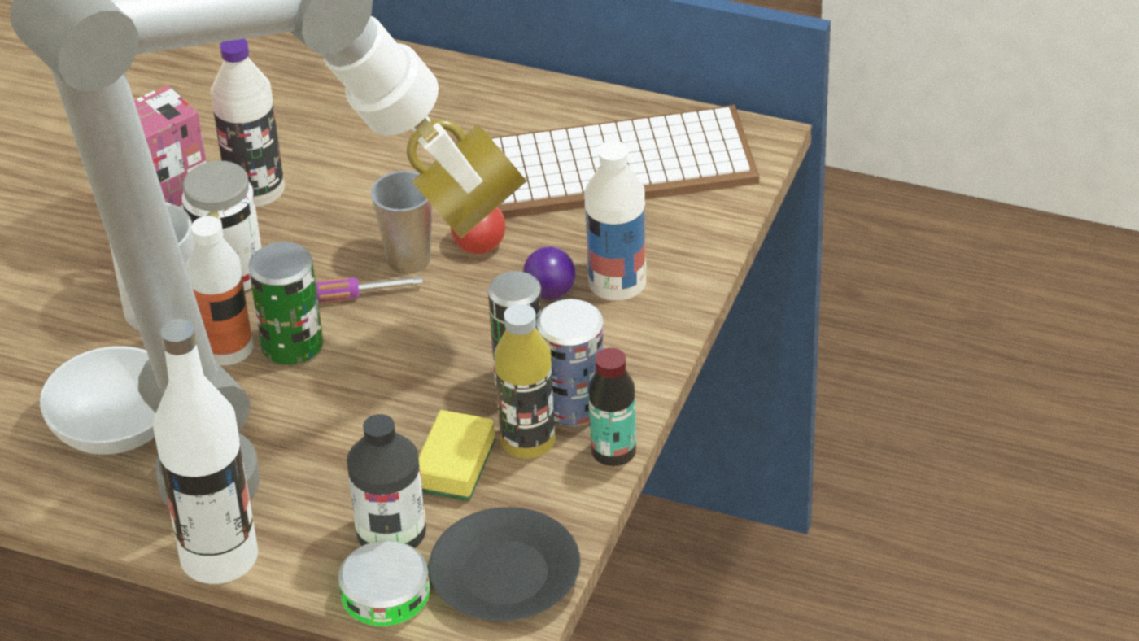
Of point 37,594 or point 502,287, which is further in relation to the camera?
point 37,594

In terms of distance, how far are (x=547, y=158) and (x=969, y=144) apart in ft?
3.75

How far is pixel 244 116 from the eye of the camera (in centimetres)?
291.0

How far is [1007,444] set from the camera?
366.2 cm

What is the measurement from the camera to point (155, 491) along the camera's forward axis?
2681mm

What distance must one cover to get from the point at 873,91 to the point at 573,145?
105.3 centimetres

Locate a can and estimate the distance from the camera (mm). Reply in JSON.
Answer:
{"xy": [285, 303], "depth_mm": 2742}

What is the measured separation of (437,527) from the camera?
8.636ft

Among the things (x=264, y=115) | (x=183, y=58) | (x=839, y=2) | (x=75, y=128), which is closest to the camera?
(x=75, y=128)

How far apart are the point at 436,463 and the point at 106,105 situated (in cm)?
55.3

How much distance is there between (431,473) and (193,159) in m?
0.49

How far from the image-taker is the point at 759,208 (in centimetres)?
296.5

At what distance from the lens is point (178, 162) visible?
2.88 meters

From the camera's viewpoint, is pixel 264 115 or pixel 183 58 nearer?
pixel 264 115

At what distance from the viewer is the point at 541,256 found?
9.302ft

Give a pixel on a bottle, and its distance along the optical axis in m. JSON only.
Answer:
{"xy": [247, 121], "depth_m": 2.915}

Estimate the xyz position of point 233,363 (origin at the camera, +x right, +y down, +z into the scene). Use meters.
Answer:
(-0.352, 0.045, 2.812)

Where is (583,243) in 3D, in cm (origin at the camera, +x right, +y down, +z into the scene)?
(1.6, -8.4, 293.2)

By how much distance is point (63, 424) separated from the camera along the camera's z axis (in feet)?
8.97
